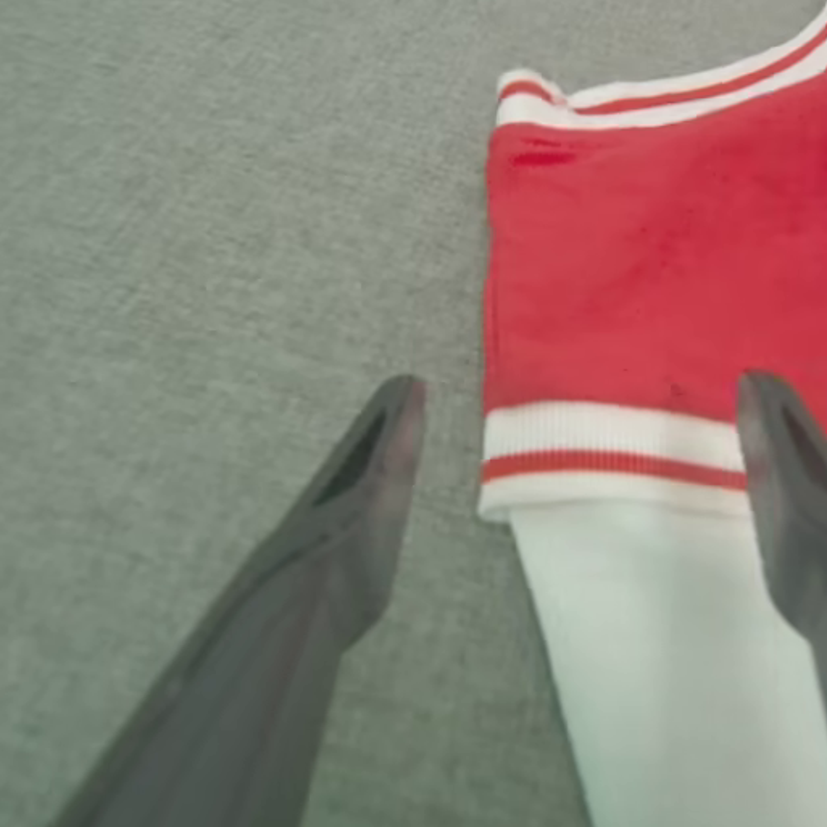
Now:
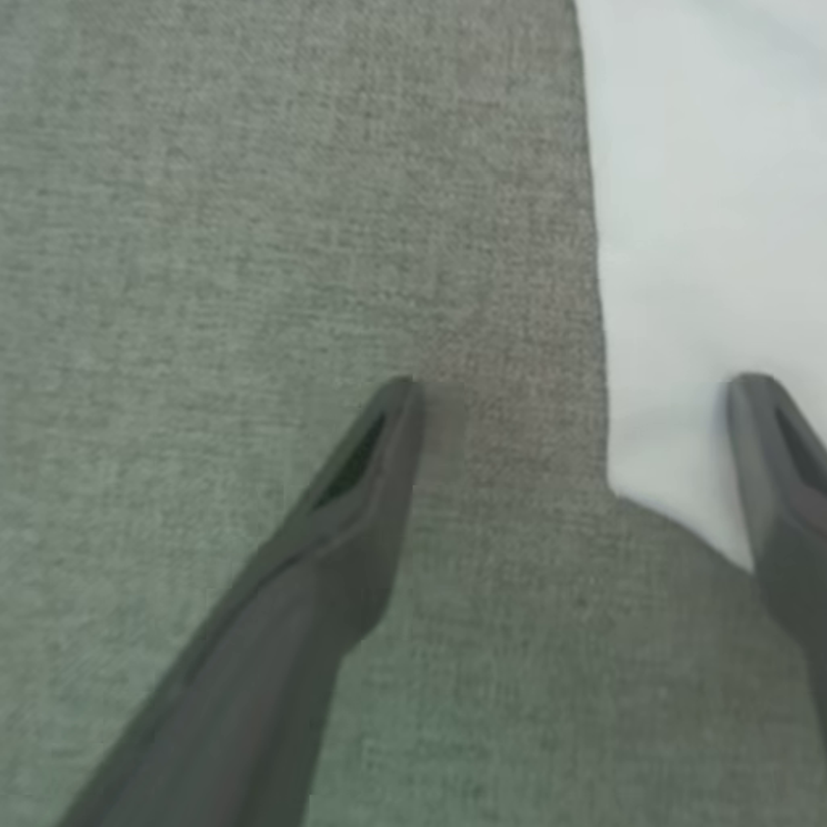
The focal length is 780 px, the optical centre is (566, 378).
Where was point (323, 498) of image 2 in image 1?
on the gripper
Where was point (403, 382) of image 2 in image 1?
moved
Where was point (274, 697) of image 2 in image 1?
on the gripper
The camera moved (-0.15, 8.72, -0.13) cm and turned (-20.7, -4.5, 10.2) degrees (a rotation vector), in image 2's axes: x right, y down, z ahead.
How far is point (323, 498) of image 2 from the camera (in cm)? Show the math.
In image 1: it moves with the camera, so can't triangulate
Depth ≈ 8.6 cm
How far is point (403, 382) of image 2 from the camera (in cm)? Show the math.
In image 1: it moved, so can't triangulate
Depth ≈ 10.0 cm
